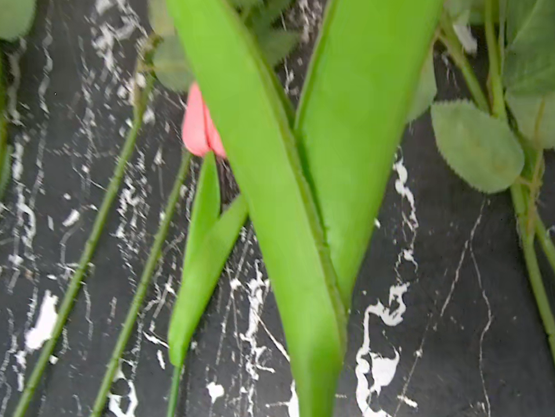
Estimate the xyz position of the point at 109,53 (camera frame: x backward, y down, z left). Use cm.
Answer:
(-34.0, -11.2, 13.1)

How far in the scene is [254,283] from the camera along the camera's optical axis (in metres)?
0.24

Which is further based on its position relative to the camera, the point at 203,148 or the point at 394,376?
the point at 203,148

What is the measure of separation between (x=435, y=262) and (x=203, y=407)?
161 millimetres

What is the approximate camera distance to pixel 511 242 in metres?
0.19

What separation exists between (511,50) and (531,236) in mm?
94

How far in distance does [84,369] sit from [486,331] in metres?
0.26

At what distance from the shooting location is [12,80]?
0.38 m

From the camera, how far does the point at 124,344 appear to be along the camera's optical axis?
10.26 inches

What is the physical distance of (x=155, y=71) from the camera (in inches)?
11.02

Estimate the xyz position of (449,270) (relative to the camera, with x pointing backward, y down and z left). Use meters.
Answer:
(-0.199, 0.032, -0.092)

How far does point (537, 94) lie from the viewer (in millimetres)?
194

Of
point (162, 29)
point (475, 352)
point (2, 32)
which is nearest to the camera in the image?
point (475, 352)

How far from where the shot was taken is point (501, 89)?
19.9cm

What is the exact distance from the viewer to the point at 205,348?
24.3 cm

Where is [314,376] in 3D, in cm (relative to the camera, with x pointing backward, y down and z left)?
(-7.9, 3.3, -0.8)

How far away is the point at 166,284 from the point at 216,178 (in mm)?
76

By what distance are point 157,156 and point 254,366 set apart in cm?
15.6

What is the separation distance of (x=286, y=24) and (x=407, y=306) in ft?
0.63

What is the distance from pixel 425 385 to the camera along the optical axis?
18.8 centimetres

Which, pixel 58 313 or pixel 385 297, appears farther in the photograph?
pixel 58 313

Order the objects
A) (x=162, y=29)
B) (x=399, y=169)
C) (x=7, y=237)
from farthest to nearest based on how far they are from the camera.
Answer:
(x=7, y=237), (x=162, y=29), (x=399, y=169)
